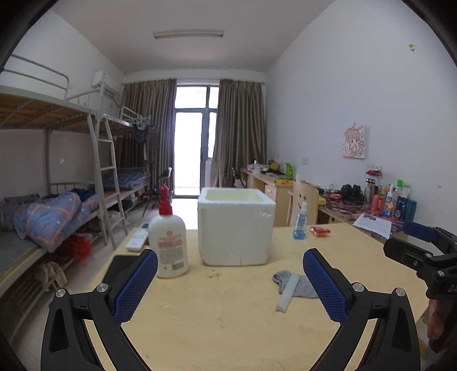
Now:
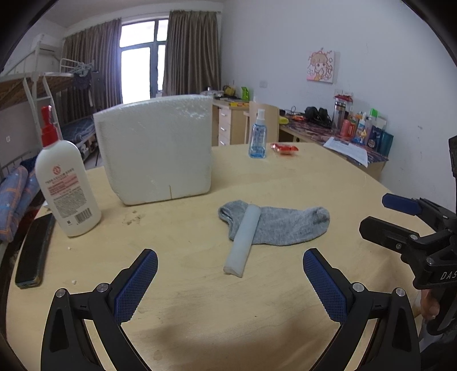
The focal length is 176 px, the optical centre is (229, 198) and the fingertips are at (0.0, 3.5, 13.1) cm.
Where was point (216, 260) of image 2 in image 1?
[270, 304]
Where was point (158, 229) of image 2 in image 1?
[232, 283]
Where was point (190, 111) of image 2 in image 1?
[262, 212]
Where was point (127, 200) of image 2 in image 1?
[209, 262]
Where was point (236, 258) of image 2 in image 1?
[282, 302]
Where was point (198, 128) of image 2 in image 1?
[266, 223]
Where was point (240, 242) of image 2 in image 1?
[286, 294]
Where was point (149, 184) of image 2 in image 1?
[227, 254]
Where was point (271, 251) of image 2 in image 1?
[304, 300]
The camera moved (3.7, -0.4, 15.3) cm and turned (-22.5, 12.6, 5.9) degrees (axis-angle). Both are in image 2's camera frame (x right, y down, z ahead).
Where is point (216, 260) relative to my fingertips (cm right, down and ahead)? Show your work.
Same point in image 1: (270, 304)
Lens distortion: too large to triangulate
Depth by eye ≈ 19.8 cm
Right of the camera ≈ -1.6 cm
Down from the camera ≈ 7.2 cm
Offset = (right, down, depth) − fingertips = (-1.6, 7.2, 19.8) − (0.0, 3.5, 13.1) = (-1.6, 3.7, 6.7) cm
Between the fingers? no
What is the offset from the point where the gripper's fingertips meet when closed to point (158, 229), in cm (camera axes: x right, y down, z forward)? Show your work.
Same point in image 1: (232, 283)
Lens distortion: too large to triangulate
Depth by eye ≈ 23.2 cm
Right of the camera ≈ -10.2 cm
Down from the camera ≈ 4.3 cm
Offset = (right, down, depth) − fingertips = (-10.2, 4.3, 23.2) − (0.0, 3.5, 13.1) = (-10.2, 0.8, 10.1) cm
Between the fingers? no
